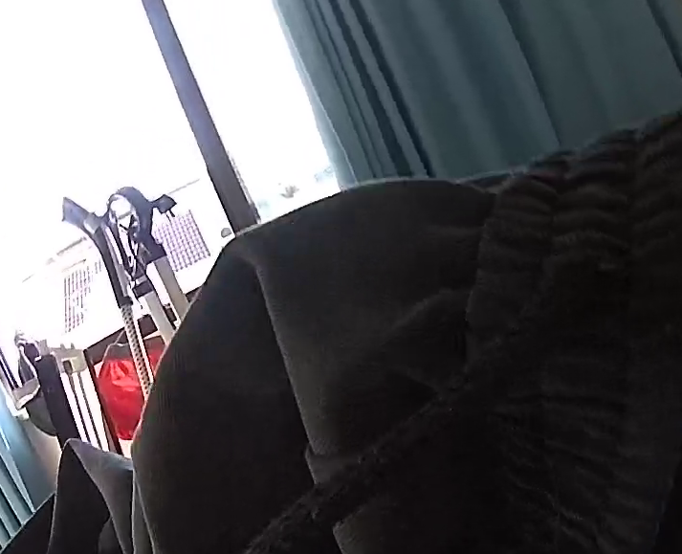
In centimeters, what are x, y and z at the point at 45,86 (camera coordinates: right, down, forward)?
(-96.3, -64.1, 211.2)

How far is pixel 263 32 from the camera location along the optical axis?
2.126 metres

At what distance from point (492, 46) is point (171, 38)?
96.2 cm

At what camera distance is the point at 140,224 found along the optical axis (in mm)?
1286

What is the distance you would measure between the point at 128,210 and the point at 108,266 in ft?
0.388

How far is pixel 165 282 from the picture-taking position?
1352mm

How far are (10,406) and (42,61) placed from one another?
3.528 ft

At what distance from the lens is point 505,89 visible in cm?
198.5

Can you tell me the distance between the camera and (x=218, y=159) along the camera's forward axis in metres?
2.098

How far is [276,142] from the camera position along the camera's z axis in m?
2.124

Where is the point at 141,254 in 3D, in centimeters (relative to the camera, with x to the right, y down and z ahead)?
(-39.1, -5.5, 136.3)

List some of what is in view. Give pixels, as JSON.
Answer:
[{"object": "thick ribbed waistband", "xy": [588, 301]}, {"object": "black garment", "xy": [396, 358]}]

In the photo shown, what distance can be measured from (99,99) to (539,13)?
4.416ft

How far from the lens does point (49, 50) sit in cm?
211.9

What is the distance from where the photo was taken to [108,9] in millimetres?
2133
